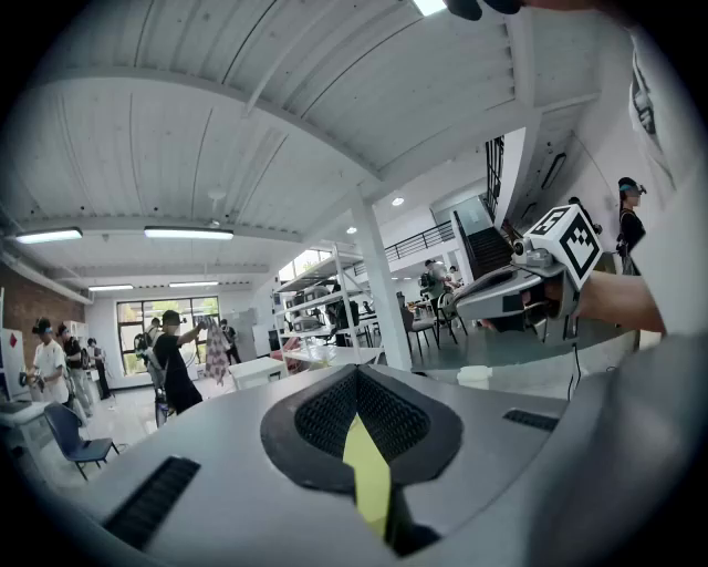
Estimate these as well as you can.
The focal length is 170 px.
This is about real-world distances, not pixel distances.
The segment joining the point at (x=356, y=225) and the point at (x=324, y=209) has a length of 0.9 metres.
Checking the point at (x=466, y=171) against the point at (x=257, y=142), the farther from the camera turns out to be the point at (x=466, y=171).
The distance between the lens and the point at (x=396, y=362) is 2.0 metres.
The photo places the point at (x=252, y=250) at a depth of 3.5 metres.
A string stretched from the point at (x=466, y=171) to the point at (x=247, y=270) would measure 9.4 metres.
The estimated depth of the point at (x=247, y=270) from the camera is 4.1 metres.
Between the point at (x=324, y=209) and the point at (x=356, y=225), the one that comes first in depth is the point at (x=356, y=225).
